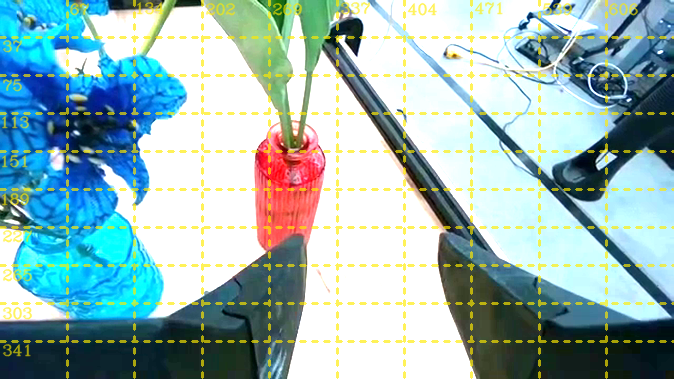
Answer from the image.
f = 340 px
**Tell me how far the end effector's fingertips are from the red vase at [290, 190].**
About 13.9 centimetres

